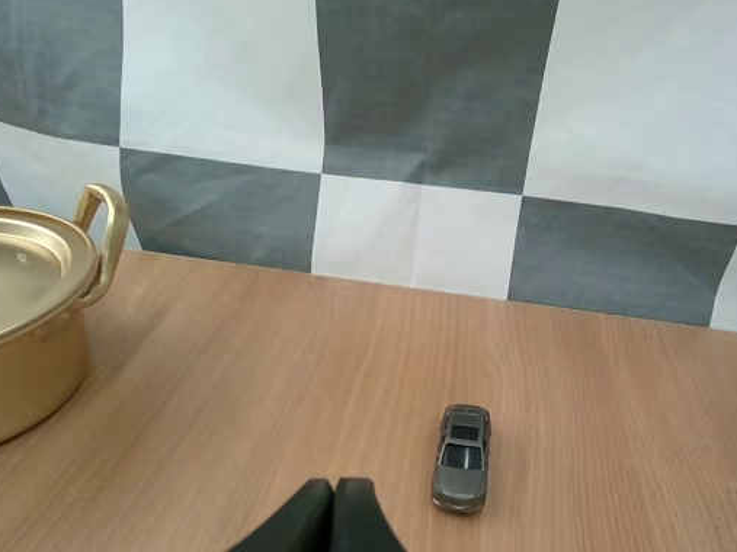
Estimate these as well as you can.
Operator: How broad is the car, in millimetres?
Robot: 25 millimeters
